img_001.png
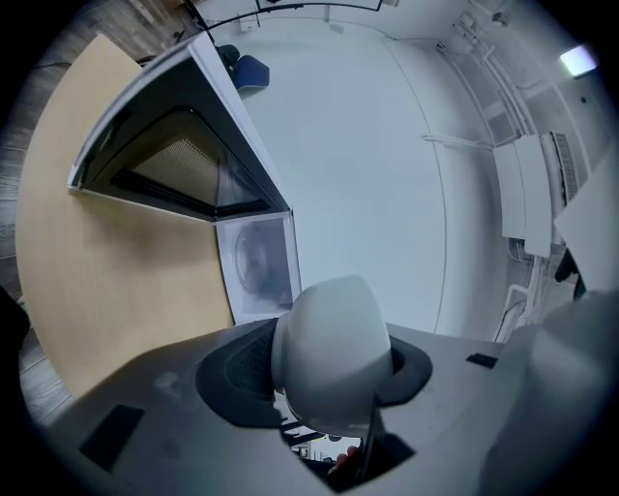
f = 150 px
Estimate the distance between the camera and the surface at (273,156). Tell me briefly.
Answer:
Maybe 84.3 cm.
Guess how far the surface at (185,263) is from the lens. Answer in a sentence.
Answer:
It's about 25.9 cm away.
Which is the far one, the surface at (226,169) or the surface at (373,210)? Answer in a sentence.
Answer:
The surface at (373,210) is deeper.
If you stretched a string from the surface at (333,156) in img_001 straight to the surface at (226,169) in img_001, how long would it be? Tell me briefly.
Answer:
About 89.7 cm.
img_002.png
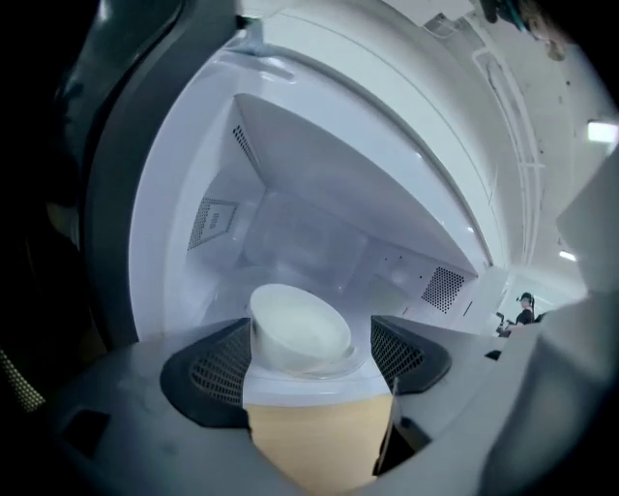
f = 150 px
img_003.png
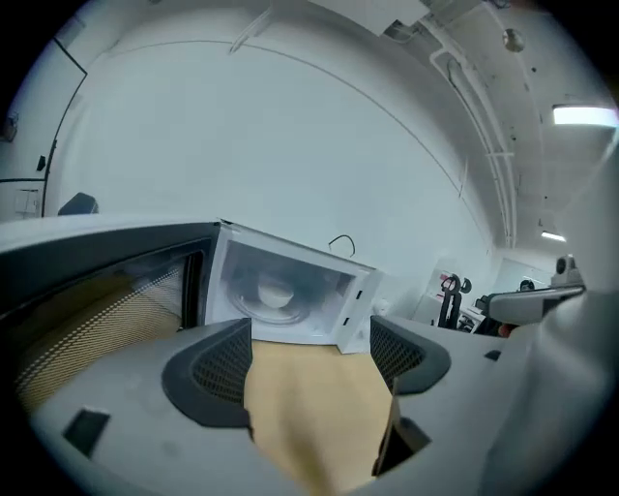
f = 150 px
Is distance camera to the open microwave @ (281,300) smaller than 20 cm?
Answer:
no
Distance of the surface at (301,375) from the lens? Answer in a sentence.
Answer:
It's 23.3 cm away.
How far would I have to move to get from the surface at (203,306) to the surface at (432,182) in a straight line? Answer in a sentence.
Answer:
That's roughly 168.6 cm.
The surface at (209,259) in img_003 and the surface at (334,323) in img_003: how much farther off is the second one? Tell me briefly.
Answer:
13.2 cm.
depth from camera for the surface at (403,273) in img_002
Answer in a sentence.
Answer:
It's roughly 24.8 cm from the lens.
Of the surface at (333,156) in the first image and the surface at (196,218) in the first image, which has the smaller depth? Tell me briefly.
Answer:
The surface at (196,218) in the first image.
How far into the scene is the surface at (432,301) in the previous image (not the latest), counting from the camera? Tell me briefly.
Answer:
About 18.1 cm from the camera.
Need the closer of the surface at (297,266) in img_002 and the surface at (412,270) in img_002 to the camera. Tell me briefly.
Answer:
The surface at (412,270) in img_002, it seems.
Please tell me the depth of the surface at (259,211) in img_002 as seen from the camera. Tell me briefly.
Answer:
Roughly 30.8 cm.
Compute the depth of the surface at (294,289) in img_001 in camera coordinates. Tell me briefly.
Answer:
Maybe 37.3 cm.
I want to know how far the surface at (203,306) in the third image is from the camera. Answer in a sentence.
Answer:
It's about 20.3 cm away.
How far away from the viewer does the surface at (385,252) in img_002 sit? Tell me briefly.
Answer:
About 30.6 cm.
